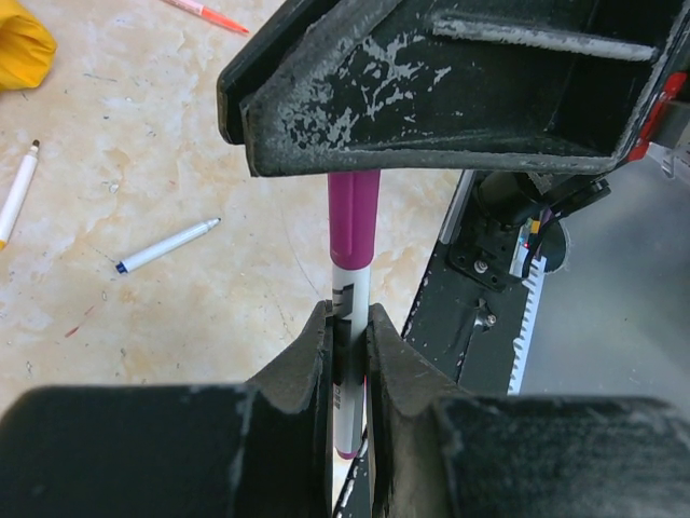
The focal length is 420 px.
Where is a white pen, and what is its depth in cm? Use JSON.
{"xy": [197, 231], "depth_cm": 33.3}
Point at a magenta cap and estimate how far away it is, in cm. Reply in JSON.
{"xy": [353, 191], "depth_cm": 9.0}
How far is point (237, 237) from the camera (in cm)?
34.8
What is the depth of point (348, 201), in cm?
9.2
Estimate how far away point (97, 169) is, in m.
0.323
